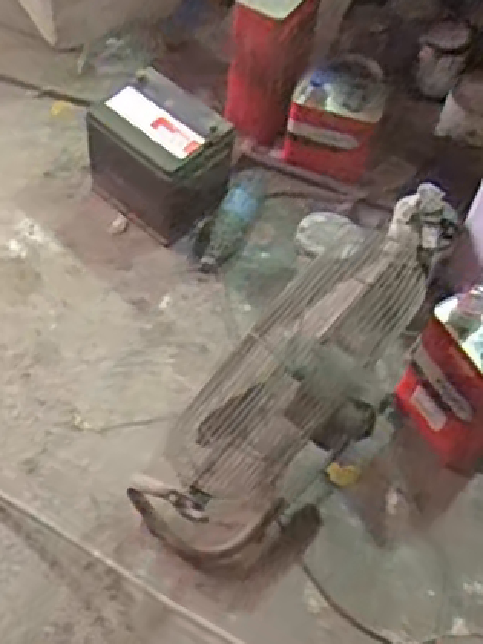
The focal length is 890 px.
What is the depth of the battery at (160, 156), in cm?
157.3
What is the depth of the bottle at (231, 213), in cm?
159.7
